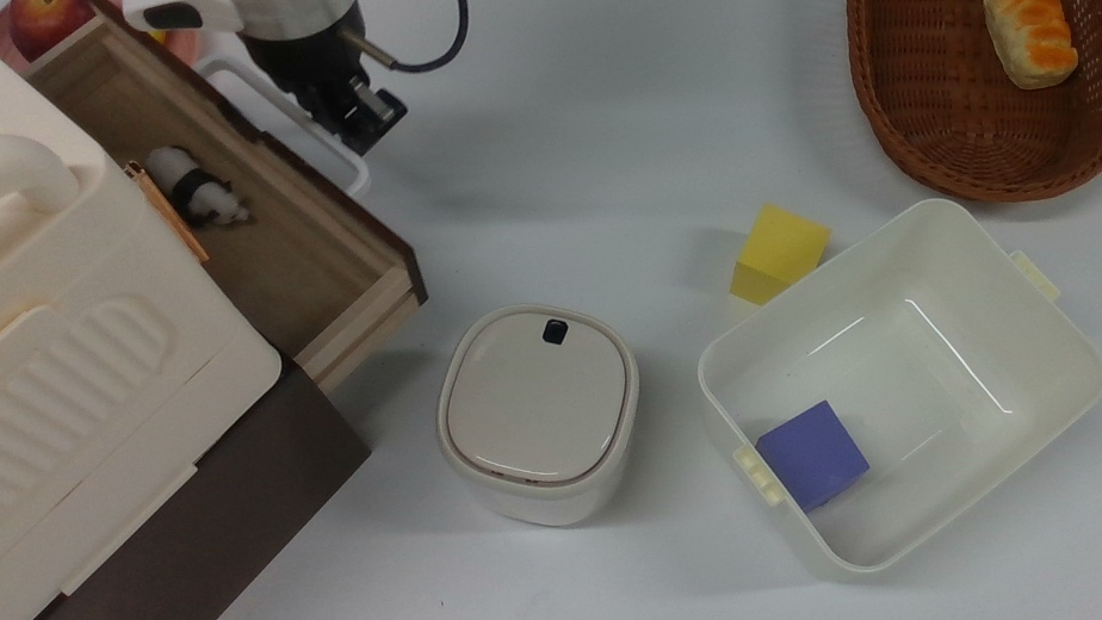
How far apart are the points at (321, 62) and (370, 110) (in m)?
0.056
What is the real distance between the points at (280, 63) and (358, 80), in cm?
5.8
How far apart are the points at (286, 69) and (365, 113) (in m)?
0.068
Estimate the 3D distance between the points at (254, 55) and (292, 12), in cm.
7.7
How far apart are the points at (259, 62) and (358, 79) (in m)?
0.062
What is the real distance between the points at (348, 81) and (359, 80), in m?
0.012
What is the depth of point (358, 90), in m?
0.695
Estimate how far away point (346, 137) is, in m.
0.763
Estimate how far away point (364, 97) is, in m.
0.696
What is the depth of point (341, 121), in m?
0.732
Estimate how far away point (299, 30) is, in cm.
61.1
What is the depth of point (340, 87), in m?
0.686
